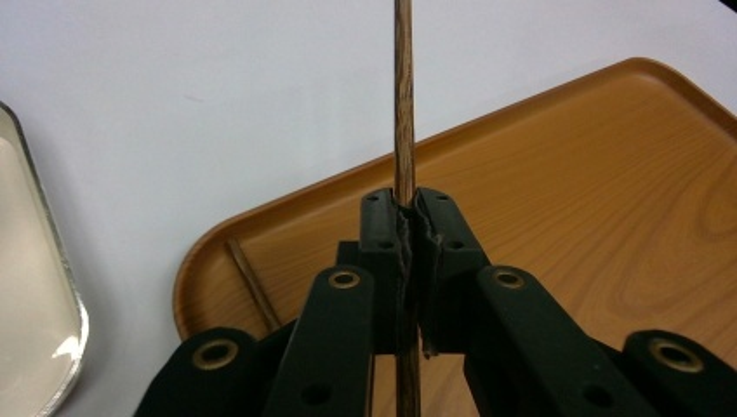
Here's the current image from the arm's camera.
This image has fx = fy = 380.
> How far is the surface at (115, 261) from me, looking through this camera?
15.0 cm
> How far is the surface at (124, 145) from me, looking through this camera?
17.7 cm
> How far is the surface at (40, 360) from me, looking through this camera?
12.9 cm
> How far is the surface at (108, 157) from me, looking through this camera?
17.2 cm
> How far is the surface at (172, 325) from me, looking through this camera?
14.4 cm
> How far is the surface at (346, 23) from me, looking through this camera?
25.8 cm
